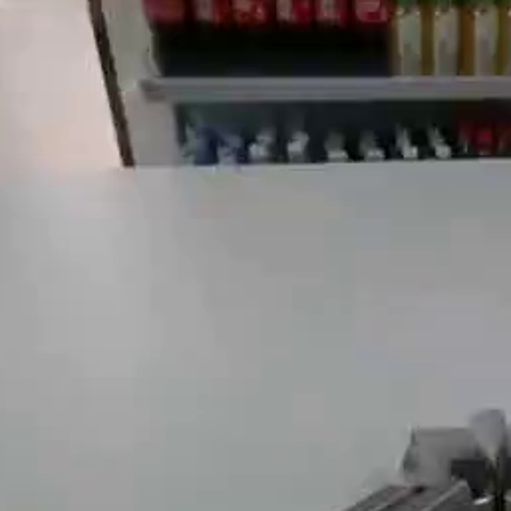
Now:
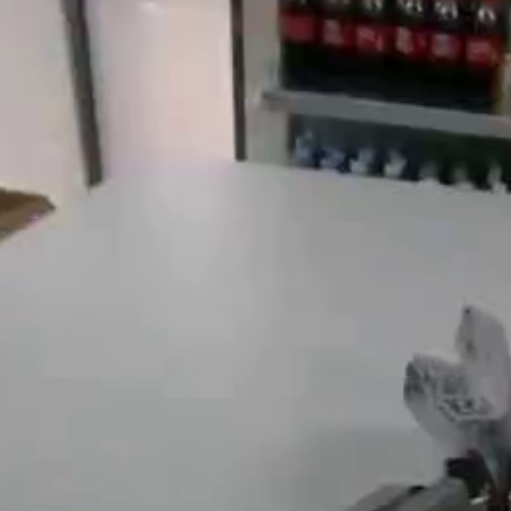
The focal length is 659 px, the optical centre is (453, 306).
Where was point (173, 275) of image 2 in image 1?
[63, 314]
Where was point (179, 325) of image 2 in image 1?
[79, 374]
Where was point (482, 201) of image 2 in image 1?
[394, 173]
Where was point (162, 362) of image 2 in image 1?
[63, 426]
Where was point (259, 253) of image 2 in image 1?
[162, 271]
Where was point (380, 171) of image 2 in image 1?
[283, 153]
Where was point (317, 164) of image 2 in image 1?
[213, 153]
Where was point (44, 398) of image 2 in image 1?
out of view
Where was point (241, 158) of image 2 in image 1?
[127, 156]
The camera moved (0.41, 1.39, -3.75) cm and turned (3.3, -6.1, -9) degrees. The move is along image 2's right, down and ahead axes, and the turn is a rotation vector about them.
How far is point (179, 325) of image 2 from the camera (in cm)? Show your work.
Match in image 1: (79, 374)
Lens distortion: small
Without the rotation = (79, 374) rotated by (-3.3, 6.1, 9) degrees = (157, 356)
Parallax in y = 356 − 325 = 31 px
Pixels from centre = 356 − 306 = 50 px
Depth = (focal length × move down − pixels from centre × move ahead) ÷ parallax = (659 × 1.39 − 50 × (-3.75)) ÷ 31 = (916.01 − (-187.5)) ÷ 31 = 1103.51 ÷ 31 = 35.6 cm
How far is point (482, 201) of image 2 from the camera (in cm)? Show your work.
Match in image 1: (394, 173)
Lens distortion: small
Without the rotation = (394, 173) rotated by (-3.3, 6.1, 9) degrees = (483, 210)
Parallax in y = 210 − 201 = 9 px, too small to triangulate
Depth by eye ≈ 58.5 cm
